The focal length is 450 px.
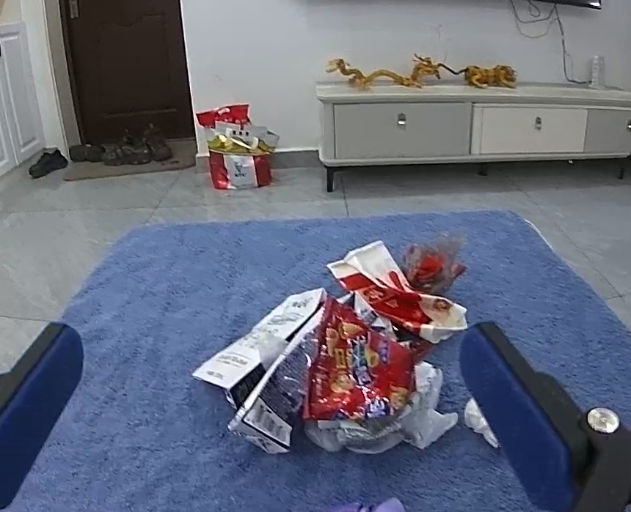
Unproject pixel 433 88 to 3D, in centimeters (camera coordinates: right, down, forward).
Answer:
(51.0, -69.1, 176.4)

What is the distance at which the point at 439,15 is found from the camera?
1.762 meters

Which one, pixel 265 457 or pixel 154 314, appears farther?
pixel 154 314

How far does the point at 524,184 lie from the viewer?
187.7cm

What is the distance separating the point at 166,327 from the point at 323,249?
0.214m

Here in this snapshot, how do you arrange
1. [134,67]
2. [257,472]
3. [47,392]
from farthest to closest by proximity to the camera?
[134,67]
[257,472]
[47,392]

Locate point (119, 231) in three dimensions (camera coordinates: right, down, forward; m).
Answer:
(-0.767, -0.082, 1.659)

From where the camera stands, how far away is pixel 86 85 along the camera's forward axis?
8.142 ft

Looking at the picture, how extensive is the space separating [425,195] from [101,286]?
5.054 feet

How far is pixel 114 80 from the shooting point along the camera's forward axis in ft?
8.094

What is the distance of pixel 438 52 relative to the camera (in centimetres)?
184.5

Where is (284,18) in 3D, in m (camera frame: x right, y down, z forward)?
(-0.122, -1.032, 1.772)

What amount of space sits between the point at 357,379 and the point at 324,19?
1.857 meters

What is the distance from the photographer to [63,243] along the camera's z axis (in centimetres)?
158.4

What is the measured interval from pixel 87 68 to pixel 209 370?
9.140 feet

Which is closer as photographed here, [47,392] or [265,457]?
[47,392]

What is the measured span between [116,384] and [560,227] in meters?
1.617

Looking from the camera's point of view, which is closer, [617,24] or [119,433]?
[119,433]

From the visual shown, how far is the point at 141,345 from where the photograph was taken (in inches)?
16.30

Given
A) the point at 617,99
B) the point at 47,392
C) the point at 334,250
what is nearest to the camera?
the point at 47,392

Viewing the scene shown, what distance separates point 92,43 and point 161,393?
2.756m

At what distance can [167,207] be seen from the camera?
1.833 meters

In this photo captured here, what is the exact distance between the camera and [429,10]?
1.750 metres
